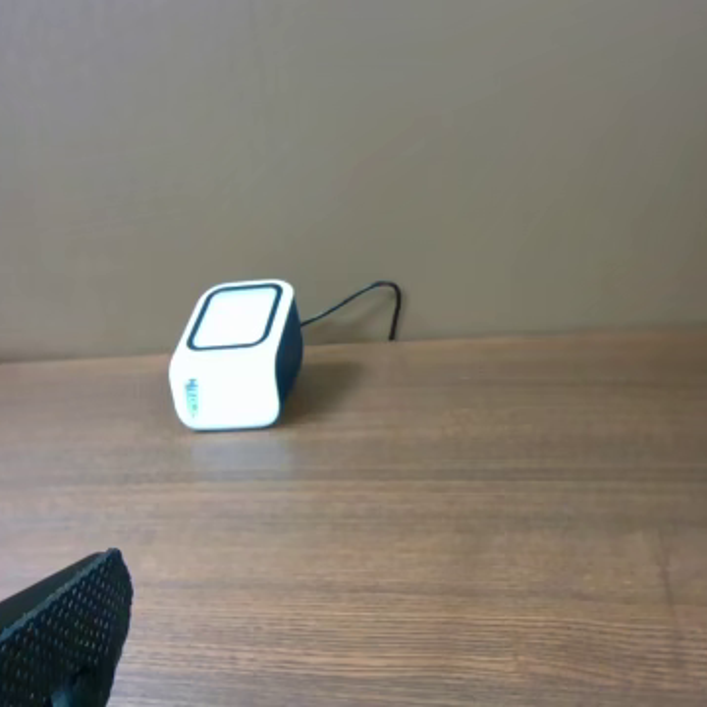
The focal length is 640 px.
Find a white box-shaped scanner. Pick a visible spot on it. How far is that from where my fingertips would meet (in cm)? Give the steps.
Where the fingertips would meet: at (434, 585), depth: about 9.5 cm
White box-shaped scanner: at (238, 350), depth: about 50.4 cm
Ahead = object depth - fingertip depth = 50.4 - 9.5 = 40.9 cm
Right of the fingertips: about -15.6 cm
Down from the fingertips: about -3.5 cm
Total distance = sqrt(ahead^2 + right^2 + down^2) = sqrt(40.9^2 + (-15.6)^2 + (-3.5)^2) = 43.9 cm
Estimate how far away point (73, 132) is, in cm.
59.2
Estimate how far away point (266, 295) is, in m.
0.55
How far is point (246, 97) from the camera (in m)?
0.56
